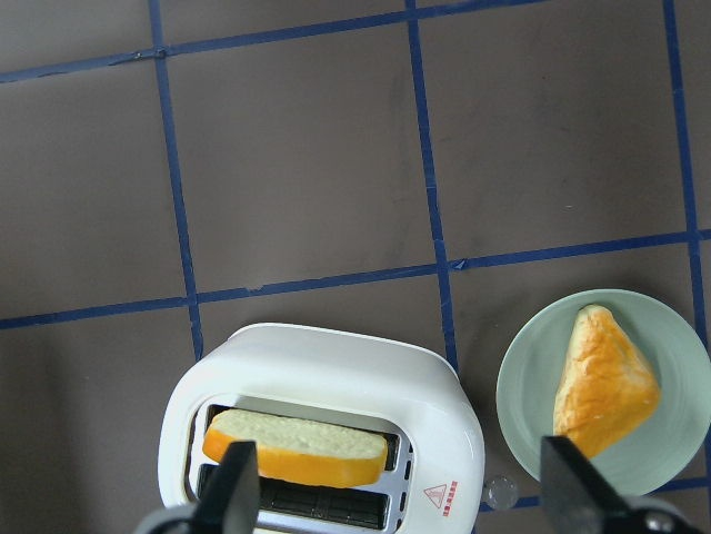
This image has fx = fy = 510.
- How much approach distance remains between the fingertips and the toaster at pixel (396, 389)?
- About 7.3 in
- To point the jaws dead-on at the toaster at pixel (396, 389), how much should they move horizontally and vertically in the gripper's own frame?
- 0.5 in to the right; 1.7 in down
